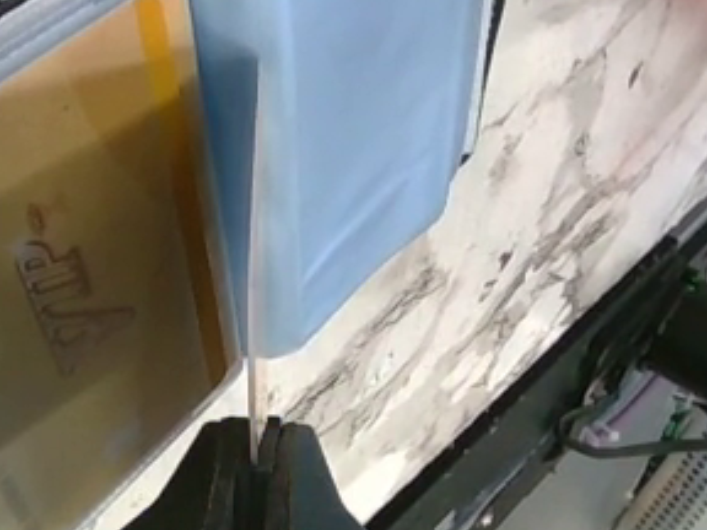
### depth of the spot at (11, 327)
I need it in centimetres.
13.1 centimeters

### depth of the spot at (77, 521)
I need it in centimetres.
16.9 centimeters

### depth of the spot at (543, 55)
I need it in centimetres.
26.3 centimeters

### depth of the spot at (661, 104)
I need it in centimetres.
38.3 centimeters

### depth of the spot at (40, 96)
I need it in centimetres.
11.8 centimeters

### depth of the spot at (440, 55)
I need it in centimetres.
18.3 centimeters

### Find the distance between the spot at (700, 106) and the camera. I need it in centimetres.
44.0 centimeters

### How far is the spot at (11, 327) located from the spot at (700, 106) (centimetres)?
37.7 centimeters

